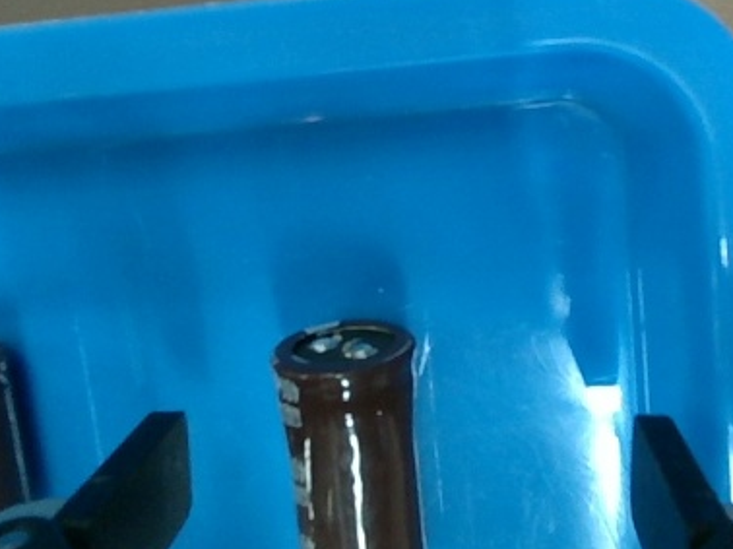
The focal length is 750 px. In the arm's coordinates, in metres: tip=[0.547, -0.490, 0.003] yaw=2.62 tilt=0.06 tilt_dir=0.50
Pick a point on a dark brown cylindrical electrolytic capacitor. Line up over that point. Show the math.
Dark brown cylindrical electrolytic capacitor: at (353, 464)
Where the gripper would land: (410, 455)
Error right in the picture ≈ -0.008 m
Error up in the picture ≈ 0.010 m
Picture right, in the arm's axes = (cos(yaw), sin(yaw)) = (cos(2.62), sin(2.62)) = (-0.867, 0.498)
Picture up, in the arm's axes = (-sin(yaw), cos(yaw)) = (-0.498, -0.867)
Move = error right × picture right + error up × picture up = -0.008 × (-0.867, 0.498) + 0.010 × (-0.498, -0.867) = (0.002, -0.013) m
Target = tip + move = (0.547, -0.490) + (0.002, -0.013) = (0.549, -0.503) m
Distance to move = √(0.002² + (-0.013)²) = 0.013 m
Already lined up (within 0.02 m)? 0.013 < 0.02, so yes
